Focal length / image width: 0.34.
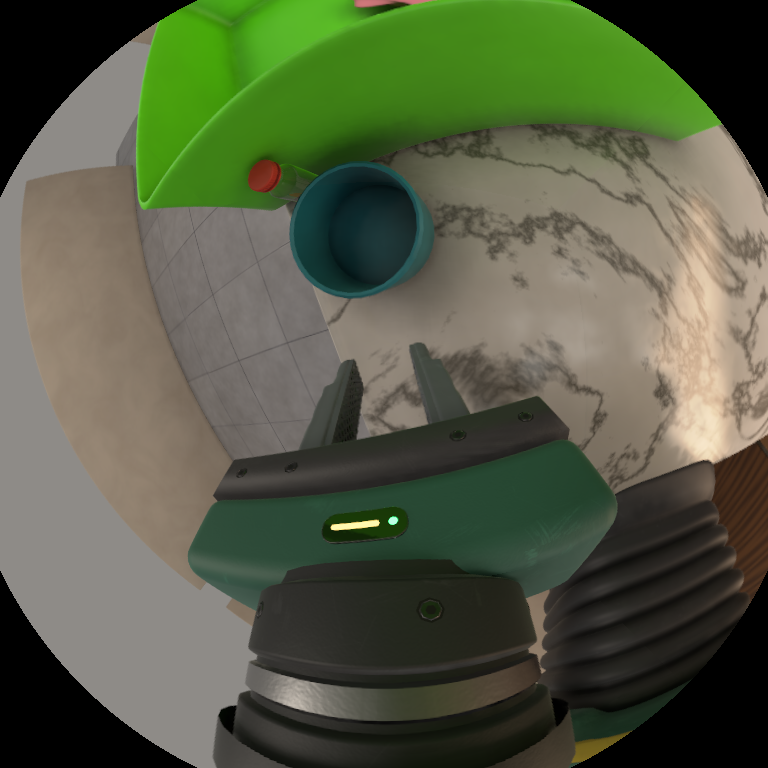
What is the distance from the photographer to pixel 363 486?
6.1 centimetres

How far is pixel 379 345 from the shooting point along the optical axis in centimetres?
23.6

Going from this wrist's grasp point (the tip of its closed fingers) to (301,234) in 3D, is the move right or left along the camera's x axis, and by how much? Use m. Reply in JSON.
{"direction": "left", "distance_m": 0.062}

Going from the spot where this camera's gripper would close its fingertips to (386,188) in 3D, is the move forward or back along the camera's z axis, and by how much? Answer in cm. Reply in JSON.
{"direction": "back", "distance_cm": 2.1}

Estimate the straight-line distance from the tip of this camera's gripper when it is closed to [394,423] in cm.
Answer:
10.3

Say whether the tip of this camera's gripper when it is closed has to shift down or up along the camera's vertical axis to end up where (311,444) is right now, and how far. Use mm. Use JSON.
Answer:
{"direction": "down", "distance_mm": 37}

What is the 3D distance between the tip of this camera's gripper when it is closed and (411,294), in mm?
69

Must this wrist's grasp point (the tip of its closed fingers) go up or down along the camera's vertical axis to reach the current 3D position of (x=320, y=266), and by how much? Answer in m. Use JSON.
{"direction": "up", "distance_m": 0.079}

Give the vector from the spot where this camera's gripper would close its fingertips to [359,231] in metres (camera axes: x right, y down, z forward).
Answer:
(-0.022, -0.115, 0.003)

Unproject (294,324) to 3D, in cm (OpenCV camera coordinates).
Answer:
(-47.8, -31.8, 129.4)

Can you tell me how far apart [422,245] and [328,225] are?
10.2cm

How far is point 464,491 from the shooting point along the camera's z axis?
5.0 centimetres

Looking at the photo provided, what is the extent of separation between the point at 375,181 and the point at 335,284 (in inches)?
3.55

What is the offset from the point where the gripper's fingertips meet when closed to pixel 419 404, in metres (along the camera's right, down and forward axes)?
(0.034, 0.033, 0.067)

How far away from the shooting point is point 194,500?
1.76 m

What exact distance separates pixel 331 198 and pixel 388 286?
0.318 ft

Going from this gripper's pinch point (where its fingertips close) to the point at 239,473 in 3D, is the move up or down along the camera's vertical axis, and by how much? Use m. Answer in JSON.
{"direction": "down", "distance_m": 0.043}

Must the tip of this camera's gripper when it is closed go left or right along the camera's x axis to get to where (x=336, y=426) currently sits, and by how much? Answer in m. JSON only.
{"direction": "left", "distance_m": 0.022}

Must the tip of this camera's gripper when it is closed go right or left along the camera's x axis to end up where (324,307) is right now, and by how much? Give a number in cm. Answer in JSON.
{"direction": "left", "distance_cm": 5.9}

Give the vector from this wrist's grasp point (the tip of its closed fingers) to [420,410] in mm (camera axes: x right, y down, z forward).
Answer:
(35, 39, 70)
